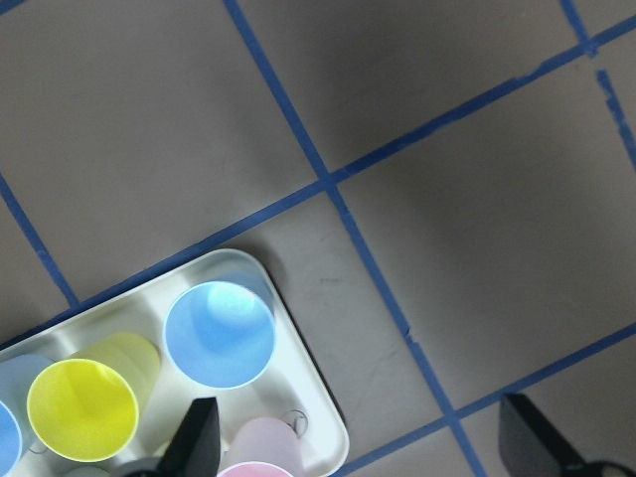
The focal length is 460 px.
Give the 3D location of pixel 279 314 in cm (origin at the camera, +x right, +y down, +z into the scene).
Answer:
(-3.5, 6.3, 39.3)

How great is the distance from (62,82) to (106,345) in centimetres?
21.3

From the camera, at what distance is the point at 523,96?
37.9 centimetres

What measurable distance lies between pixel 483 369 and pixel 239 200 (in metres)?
0.260

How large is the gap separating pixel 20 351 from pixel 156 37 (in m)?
0.288

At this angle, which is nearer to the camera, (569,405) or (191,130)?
(191,130)

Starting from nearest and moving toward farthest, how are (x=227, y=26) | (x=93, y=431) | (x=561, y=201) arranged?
(x=93, y=431), (x=227, y=26), (x=561, y=201)

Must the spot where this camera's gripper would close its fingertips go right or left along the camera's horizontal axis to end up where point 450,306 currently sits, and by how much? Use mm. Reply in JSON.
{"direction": "right", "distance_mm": 101}

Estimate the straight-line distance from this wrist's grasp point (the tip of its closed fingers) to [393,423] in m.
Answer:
0.282

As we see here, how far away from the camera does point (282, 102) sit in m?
0.376

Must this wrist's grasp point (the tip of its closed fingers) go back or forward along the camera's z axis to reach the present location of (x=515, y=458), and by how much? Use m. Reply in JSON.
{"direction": "back", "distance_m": 0.026}

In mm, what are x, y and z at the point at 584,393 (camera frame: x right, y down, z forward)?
(238, 138, 414)

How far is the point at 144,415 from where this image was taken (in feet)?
1.332

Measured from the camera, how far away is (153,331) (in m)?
0.398

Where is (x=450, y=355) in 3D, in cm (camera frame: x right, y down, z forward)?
(11.5, 10.2, 40.8)

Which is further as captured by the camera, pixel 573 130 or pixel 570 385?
pixel 570 385

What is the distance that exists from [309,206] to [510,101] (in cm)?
18.6

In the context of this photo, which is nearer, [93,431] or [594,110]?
[93,431]

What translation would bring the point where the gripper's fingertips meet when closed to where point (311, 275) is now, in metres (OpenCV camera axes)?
(-0.020, -0.027, 0.236)

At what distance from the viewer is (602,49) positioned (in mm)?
374

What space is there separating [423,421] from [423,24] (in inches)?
13.40

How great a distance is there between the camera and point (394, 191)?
1.270 ft

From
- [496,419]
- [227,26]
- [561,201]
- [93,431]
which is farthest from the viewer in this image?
[496,419]

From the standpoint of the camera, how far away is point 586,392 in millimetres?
414

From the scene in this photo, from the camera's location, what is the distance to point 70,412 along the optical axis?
1.091 ft

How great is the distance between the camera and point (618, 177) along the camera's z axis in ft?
1.275

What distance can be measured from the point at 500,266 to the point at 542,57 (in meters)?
0.175
